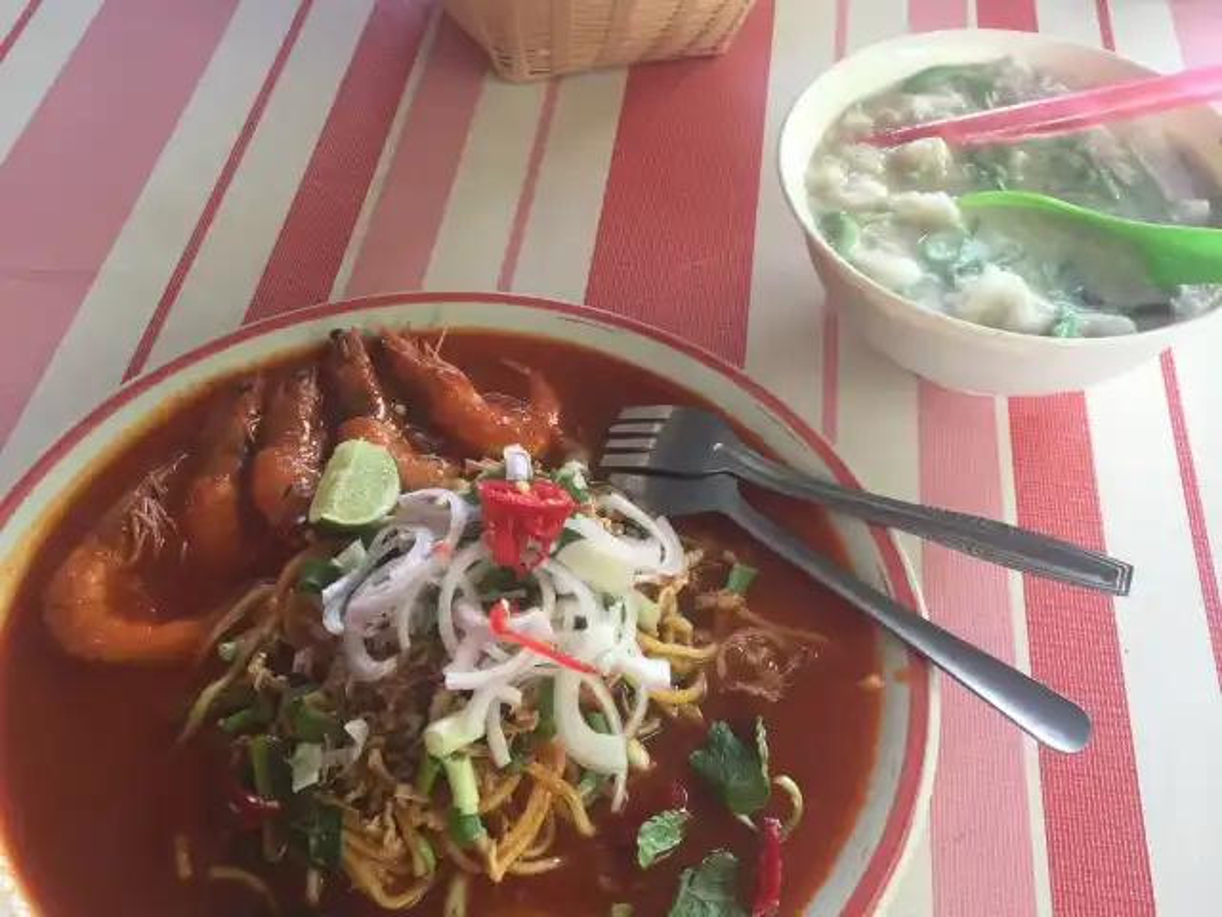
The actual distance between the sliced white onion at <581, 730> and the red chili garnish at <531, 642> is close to 3 cm.
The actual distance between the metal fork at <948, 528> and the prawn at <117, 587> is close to 26 cm.
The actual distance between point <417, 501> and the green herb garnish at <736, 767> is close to 13 cm.
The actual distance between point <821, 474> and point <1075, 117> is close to 18 cm.
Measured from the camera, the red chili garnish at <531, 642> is 54 cm away.
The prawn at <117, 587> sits 59 cm from the camera.
